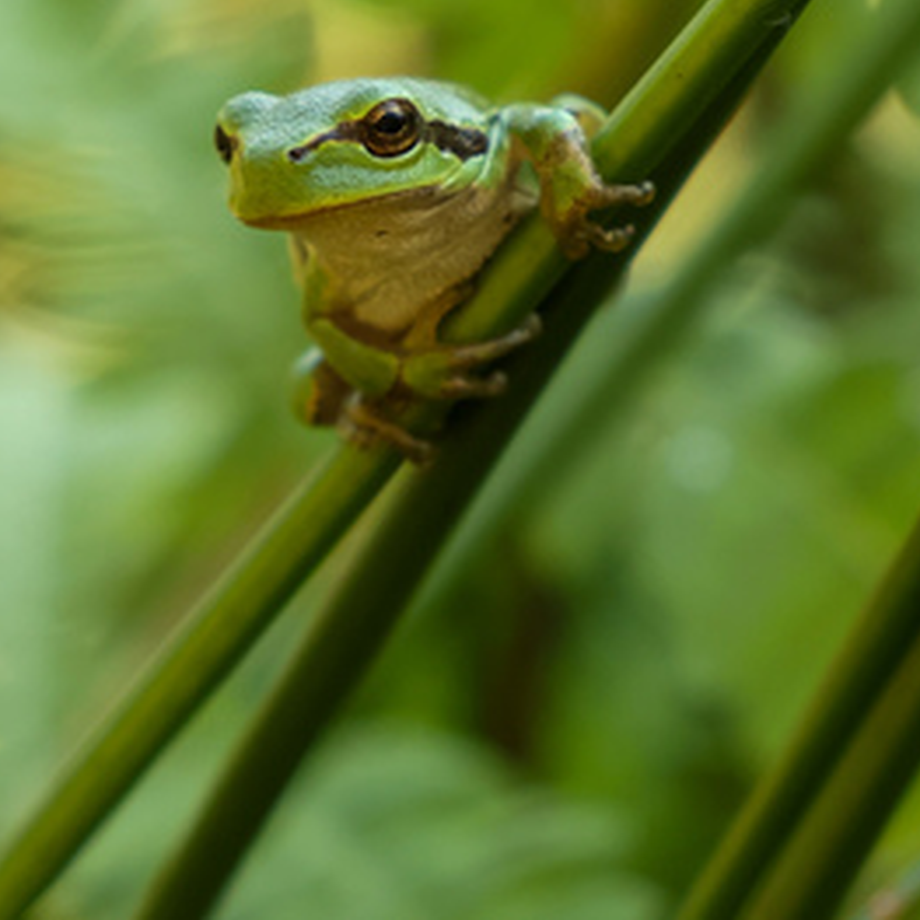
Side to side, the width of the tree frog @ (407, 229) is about 1.8 cm.
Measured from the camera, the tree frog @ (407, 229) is 13.1 cm away.
